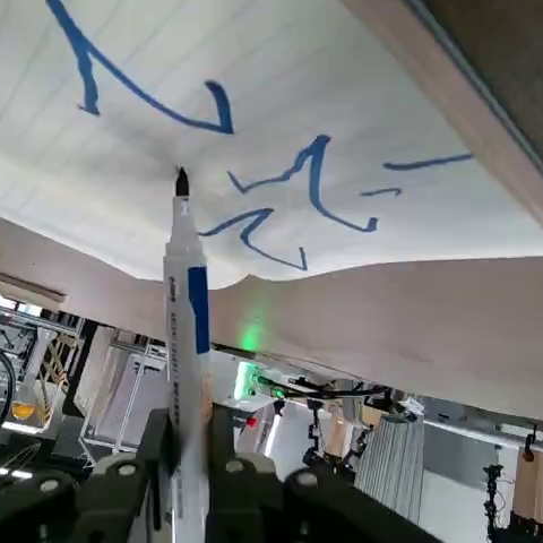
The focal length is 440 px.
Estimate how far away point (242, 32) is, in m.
0.081
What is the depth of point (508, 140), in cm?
9.3
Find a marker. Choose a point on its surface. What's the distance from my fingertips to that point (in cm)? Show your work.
Where the fingertips would meet: at (194, 427), depth ~ 15.6 cm
Marker: at (186, 270), depth ~ 12.8 cm
Forward = object depth - fingertip depth = 12.8 - 15.6 = -2.8 cm
Right of the fingertips ~ -0.1 cm
Down from the fingertips ~ -5.5 cm
Total distance = sqrt(forward**2 + right**2 + down**2) = sqrt((-2.8)**2 + (-0.1)**2 + (-5.5)**2) = 6.2 cm
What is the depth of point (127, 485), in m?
0.102
